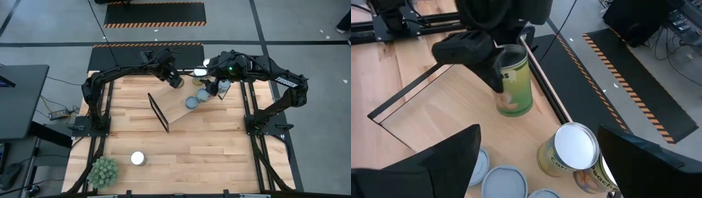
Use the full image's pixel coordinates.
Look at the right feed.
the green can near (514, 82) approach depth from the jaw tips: 0.156 m
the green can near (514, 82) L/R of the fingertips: Left
